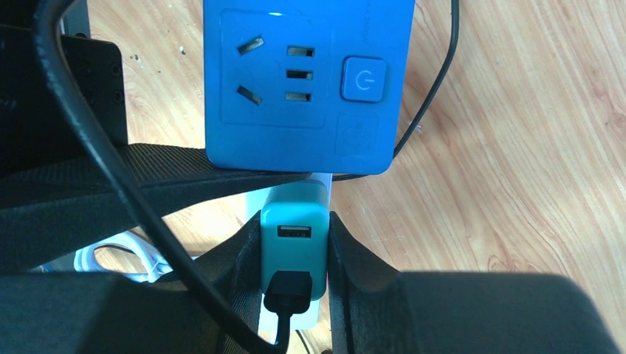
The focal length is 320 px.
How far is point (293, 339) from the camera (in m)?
0.282
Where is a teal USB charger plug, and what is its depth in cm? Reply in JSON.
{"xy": [294, 212], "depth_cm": 11.6}
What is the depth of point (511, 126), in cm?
17.9
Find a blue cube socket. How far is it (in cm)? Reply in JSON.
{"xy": [305, 58], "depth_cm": 9.0}
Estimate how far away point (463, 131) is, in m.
0.187
